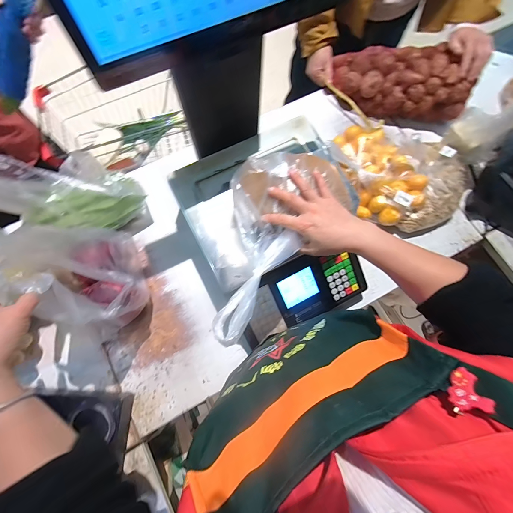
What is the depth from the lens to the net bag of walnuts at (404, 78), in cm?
77.0
